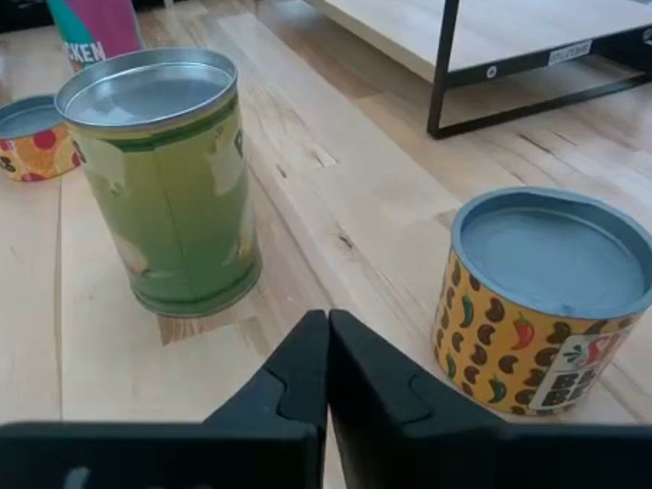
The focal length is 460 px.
I want the depth gap: how far behind point 298,338 is point 455,368? (Unit: cm) Leave out the unit.
9.3
Quick check: how far is the yellow-green can seen at 165,192 from the yellow-orange can seen at 551,320? (Unit: cm) Leave out the unit.
13.4
Based on this photo, what's the distance between point 621,125 and point 298,338? (Unit: cm) Leave out the unit.
34.0
Give me the depth of the yellow-orange can seen at 551,320. (Unit: cm) Leave out the unit.
14.0
